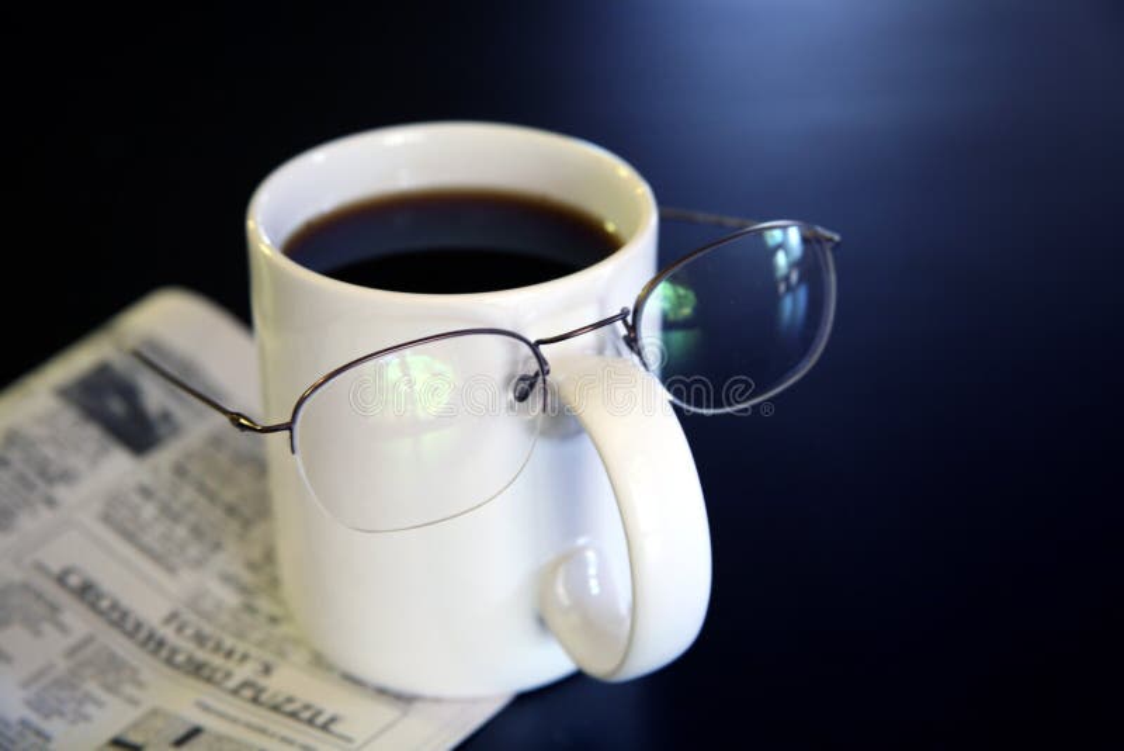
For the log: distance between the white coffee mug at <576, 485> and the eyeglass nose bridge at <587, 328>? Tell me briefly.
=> approx 35 mm
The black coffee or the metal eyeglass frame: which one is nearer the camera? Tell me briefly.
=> the metal eyeglass frame
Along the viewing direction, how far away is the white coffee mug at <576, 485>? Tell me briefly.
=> Looks like 397 mm.
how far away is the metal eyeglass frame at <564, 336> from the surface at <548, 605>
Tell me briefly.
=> ~61 mm
